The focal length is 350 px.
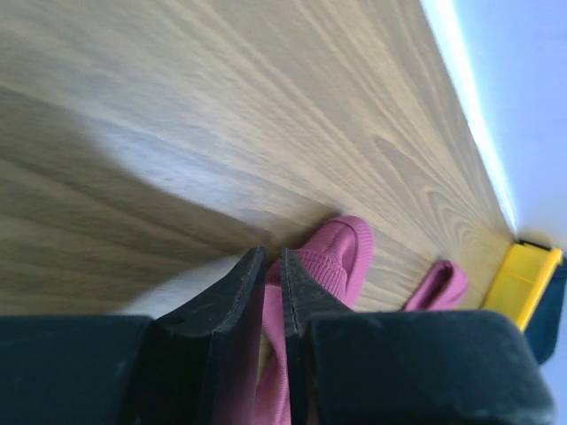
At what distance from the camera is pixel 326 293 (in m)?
0.094

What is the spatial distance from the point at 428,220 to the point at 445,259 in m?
0.089

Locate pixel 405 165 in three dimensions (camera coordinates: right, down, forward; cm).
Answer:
(7.8, -3.4, 22.6)

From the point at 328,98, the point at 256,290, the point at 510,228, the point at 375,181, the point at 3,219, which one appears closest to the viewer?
the point at 3,219

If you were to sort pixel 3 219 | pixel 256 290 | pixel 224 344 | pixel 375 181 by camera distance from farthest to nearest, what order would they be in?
pixel 375 181
pixel 256 290
pixel 3 219
pixel 224 344

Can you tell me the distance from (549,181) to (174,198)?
38.3cm

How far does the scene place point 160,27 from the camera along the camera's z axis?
101mm

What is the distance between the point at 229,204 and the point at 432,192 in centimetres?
19.0

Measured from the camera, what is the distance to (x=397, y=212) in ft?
0.792

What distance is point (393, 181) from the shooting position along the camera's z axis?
0.731 ft

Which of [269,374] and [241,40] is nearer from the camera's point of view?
[241,40]

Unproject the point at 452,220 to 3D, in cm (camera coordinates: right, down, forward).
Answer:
(15.6, 0.2, 32.3)

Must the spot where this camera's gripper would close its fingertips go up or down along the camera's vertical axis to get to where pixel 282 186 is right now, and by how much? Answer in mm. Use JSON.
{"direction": "up", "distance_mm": 30}

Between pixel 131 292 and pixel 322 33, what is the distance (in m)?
0.126

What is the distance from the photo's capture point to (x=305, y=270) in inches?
4.47

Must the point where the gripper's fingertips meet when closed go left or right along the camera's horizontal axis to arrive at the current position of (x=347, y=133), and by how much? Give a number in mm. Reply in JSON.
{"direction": "right", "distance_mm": 37}

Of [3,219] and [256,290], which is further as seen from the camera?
[256,290]

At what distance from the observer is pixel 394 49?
177 millimetres

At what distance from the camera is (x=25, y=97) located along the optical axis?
8.5 centimetres

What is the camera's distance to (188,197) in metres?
0.126

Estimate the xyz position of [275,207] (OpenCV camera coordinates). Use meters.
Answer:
(-0.005, -0.005, 0.159)

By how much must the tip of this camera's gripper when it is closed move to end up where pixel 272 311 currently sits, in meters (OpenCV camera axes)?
(0.000, 0.026, 0.007)

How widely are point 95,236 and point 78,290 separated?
1.9cm

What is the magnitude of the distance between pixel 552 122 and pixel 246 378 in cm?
29.0

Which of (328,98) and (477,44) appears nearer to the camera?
(328,98)

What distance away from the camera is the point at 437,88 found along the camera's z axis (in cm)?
22.0

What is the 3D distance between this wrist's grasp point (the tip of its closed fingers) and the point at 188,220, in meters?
0.040
